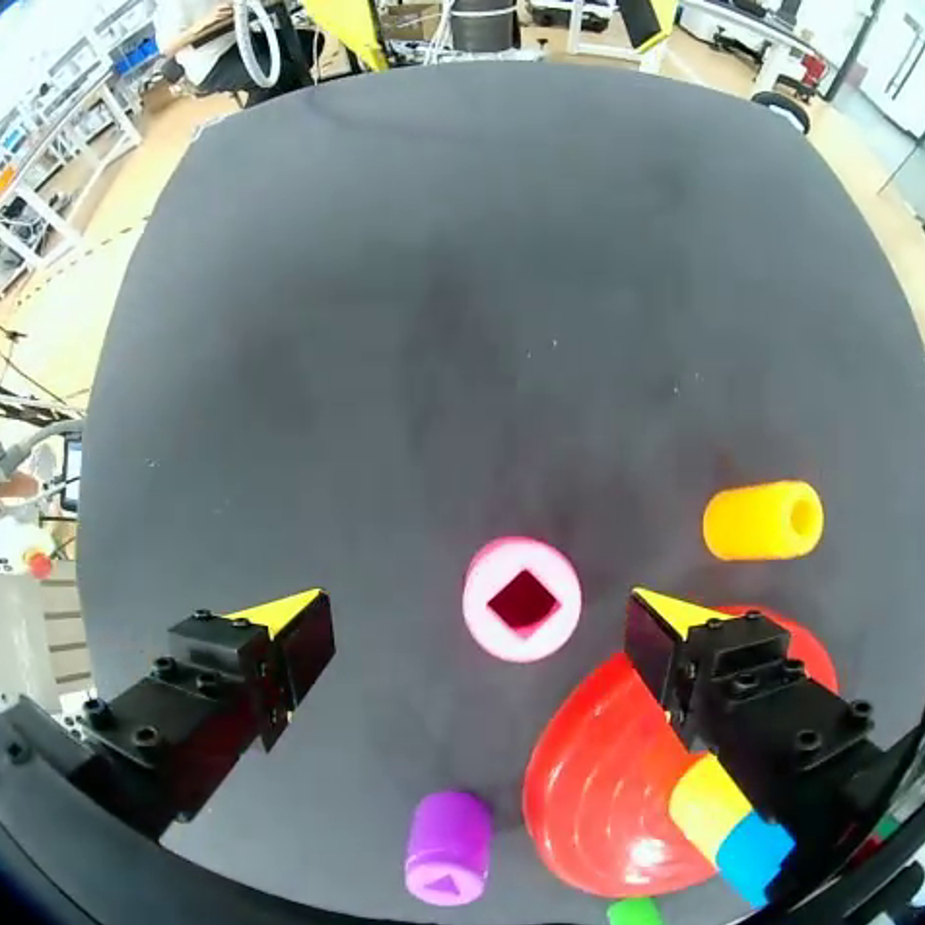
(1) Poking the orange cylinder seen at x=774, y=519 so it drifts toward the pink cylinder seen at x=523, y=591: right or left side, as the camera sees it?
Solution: right
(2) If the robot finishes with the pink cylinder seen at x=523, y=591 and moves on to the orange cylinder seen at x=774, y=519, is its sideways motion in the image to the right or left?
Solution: right
